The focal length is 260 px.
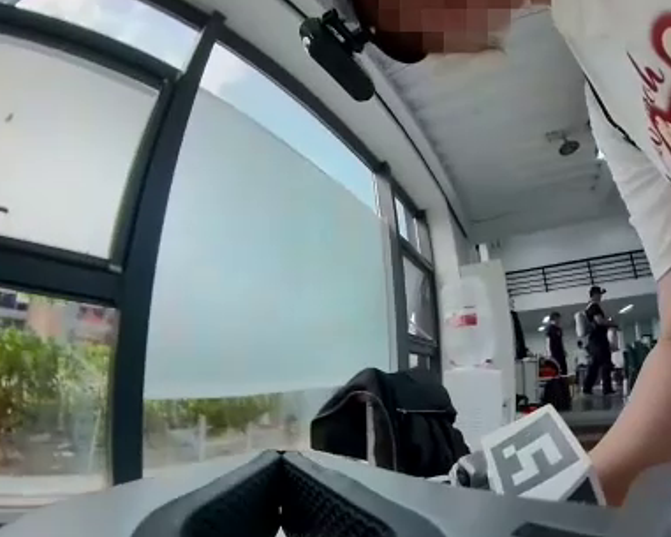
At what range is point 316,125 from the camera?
1.808 metres

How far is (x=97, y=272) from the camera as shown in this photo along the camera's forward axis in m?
0.498

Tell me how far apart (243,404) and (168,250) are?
59.3cm

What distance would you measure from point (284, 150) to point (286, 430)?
1.380m

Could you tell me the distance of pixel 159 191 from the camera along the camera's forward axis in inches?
26.19

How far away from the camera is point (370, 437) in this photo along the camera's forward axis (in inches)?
24.01

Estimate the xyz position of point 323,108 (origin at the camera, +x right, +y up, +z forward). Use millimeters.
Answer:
(-51, 1159, 1844)

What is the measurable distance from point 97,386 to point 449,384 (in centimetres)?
149.8

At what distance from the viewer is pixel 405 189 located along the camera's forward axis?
2.844 metres

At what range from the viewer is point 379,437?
0.602 m

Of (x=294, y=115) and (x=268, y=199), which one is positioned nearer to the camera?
(x=268, y=199)

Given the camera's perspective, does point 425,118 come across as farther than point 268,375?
Yes

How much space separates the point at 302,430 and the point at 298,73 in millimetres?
2064

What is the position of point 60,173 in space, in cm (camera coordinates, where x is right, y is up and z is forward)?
(-71.6, 30.3, 48.4)

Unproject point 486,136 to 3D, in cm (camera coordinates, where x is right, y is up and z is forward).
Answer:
(151.4, 131.9, 249.6)

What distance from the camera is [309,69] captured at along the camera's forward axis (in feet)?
5.147

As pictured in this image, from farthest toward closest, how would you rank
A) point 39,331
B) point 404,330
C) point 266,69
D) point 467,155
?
point 467,155 > point 404,330 > point 266,69 > point 39,331

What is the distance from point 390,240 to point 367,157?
74.8 cm

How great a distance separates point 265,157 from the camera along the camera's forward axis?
1.248 meters

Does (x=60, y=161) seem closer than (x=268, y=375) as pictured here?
Yes

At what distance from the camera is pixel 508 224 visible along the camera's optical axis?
146.26 inches

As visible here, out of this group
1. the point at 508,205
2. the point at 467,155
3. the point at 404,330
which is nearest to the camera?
the point at 404,330

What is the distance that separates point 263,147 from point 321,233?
53.6 cm
